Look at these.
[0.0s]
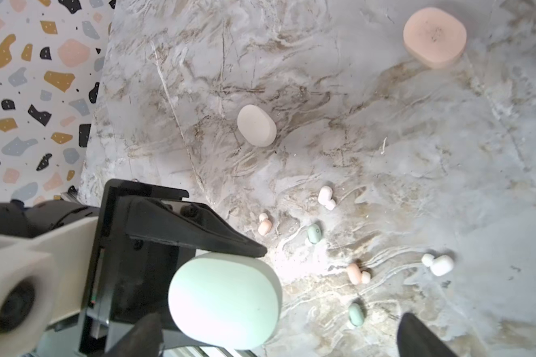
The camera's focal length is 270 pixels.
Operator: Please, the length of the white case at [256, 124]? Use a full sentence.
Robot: Measured along its longest side, the white case at [256, 124] is about 2.5in.
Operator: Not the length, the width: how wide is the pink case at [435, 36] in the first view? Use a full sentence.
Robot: To grasp the pink case at [435, 36] in the first view, the gripper must open about 2.4in.
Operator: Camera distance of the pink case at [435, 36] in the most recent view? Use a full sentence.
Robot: The pink case at [435, 36] in the most recent view sits 10.2in from the camera.
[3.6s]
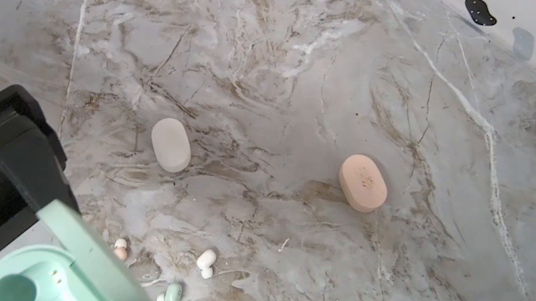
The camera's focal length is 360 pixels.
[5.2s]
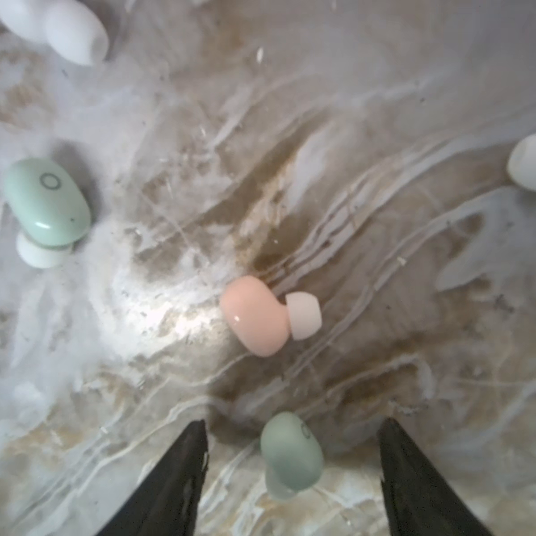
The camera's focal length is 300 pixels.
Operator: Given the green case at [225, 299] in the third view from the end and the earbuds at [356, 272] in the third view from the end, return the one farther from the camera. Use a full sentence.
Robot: As for the green case at [225, 299] in the third view from the end and the earbuds at [356, 272] in the third view from the end, the farther away is the earbuds.
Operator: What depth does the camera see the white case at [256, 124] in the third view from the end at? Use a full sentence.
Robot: The distance between the lens and the white case at [256, 124] in the third view from the end is 14.2in.
